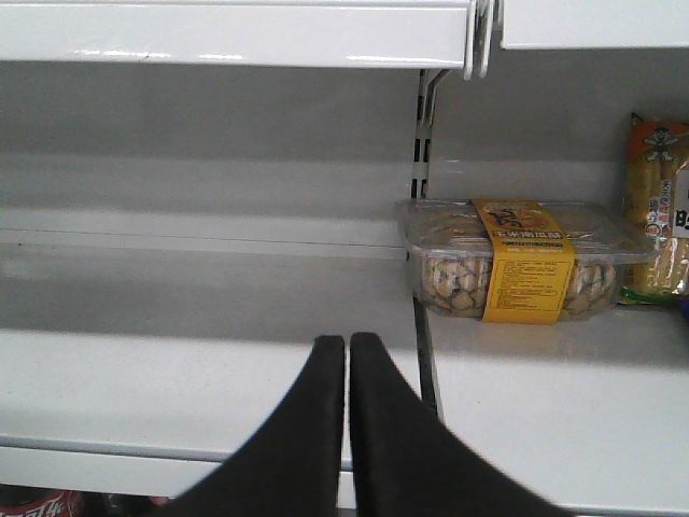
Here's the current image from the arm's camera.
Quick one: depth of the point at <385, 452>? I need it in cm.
Roughly 7.2 centimeters from the viewpoint.

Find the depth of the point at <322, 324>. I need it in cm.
That's 54.3 centimeters.

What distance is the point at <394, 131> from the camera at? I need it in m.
It's 0.623 meters away.

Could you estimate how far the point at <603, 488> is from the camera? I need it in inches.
Depth: 14.2 inches.

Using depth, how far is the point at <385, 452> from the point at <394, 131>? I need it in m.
roughly 0.576 meters

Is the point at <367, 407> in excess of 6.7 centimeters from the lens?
yes

